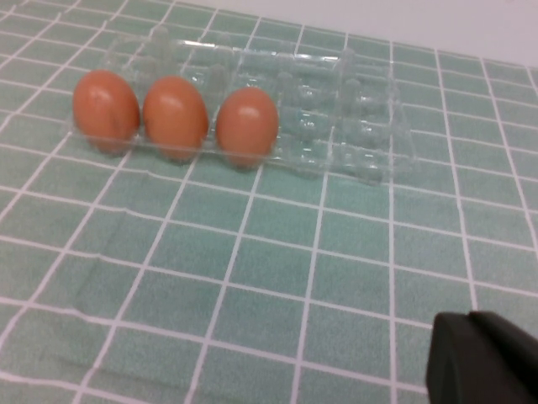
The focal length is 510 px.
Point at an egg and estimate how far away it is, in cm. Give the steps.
Pixel: (106, 108)
Opposite edges: (105, 71), (105, 145)
Span in the image = 145 - 71 = 74 px
Real span: about 4.7 cm
Distance from the camera = focal length * real span / span in the image = 510 * 4.7 / 74 = 32.4 cm
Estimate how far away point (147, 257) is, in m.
0.297
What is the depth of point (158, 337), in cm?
26.0
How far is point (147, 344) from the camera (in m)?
0.256
